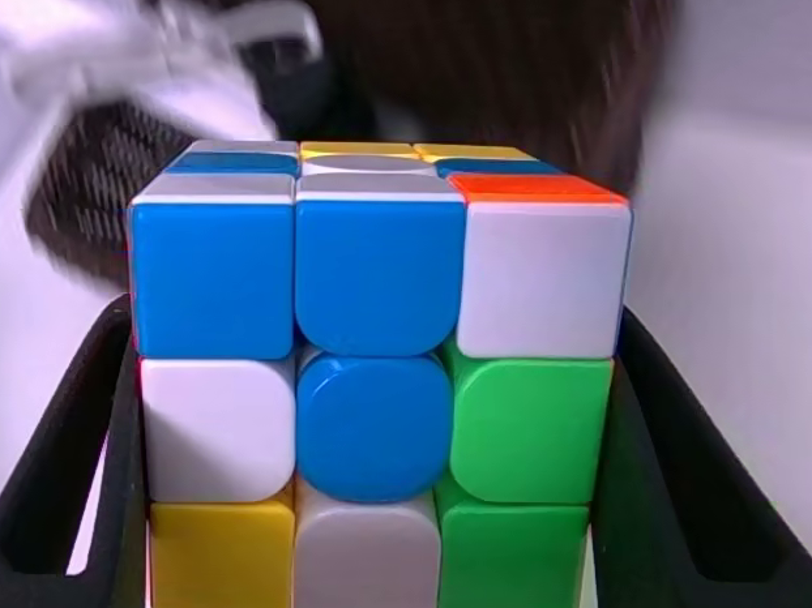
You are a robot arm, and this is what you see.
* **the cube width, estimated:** 2.1cm
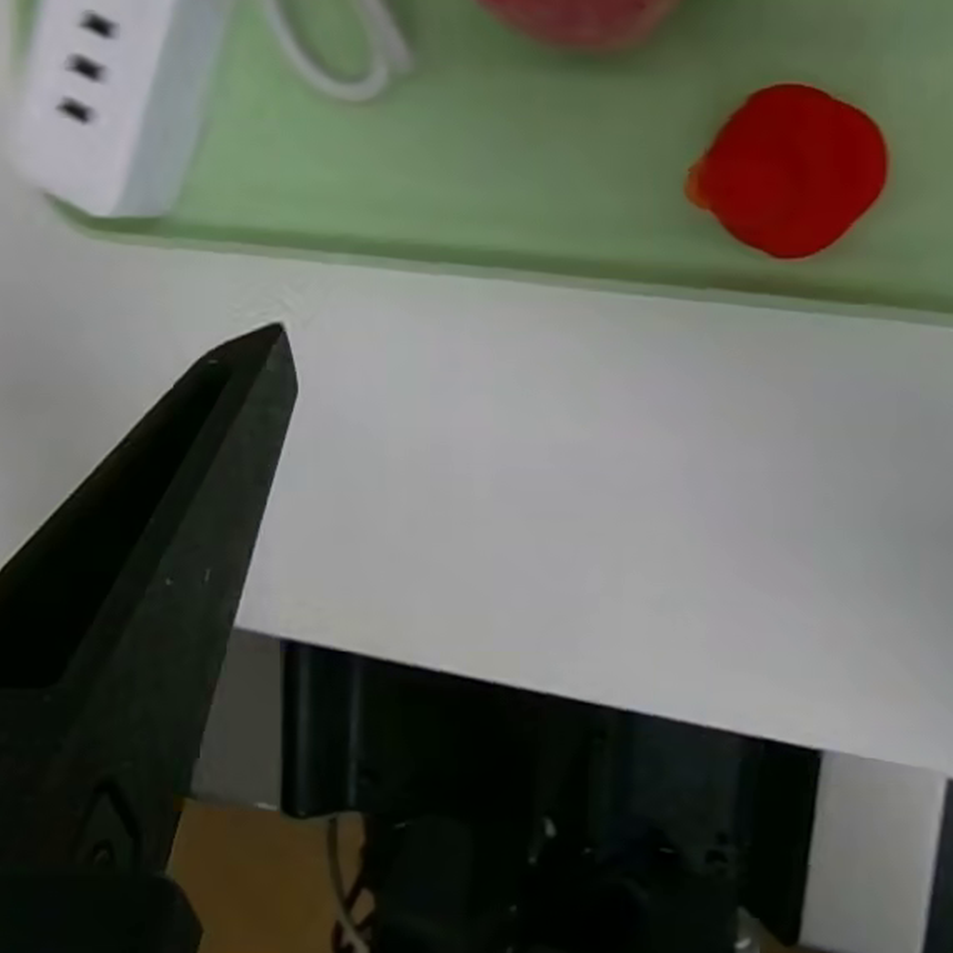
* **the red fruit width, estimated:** 4.4cm
